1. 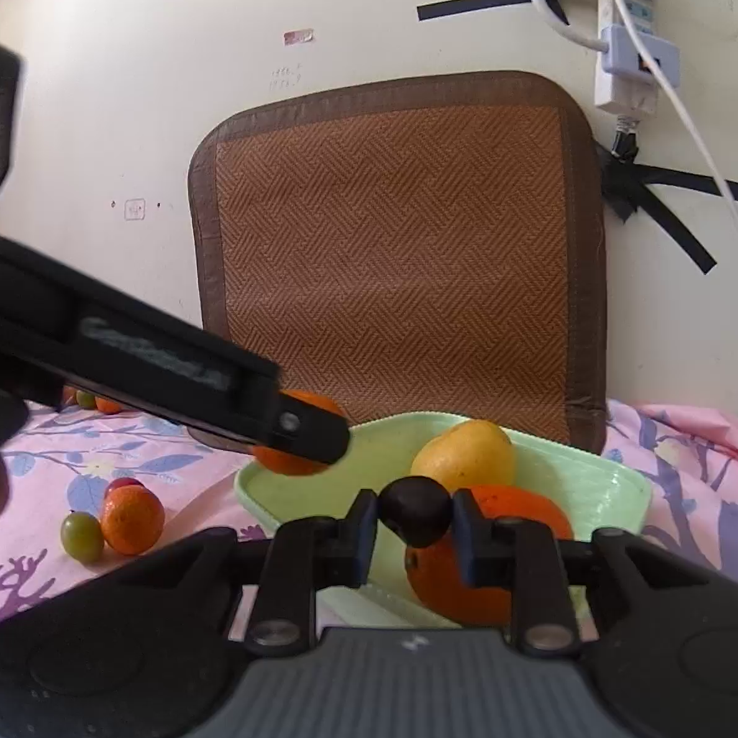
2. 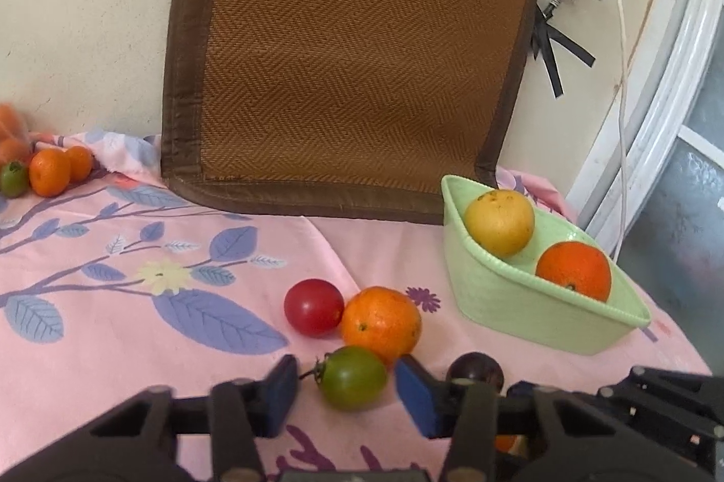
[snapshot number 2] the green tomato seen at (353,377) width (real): 29 millimetres
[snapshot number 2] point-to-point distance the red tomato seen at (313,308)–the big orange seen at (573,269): 190 millimetres
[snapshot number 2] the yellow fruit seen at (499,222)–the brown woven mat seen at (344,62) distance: 201 millimetres
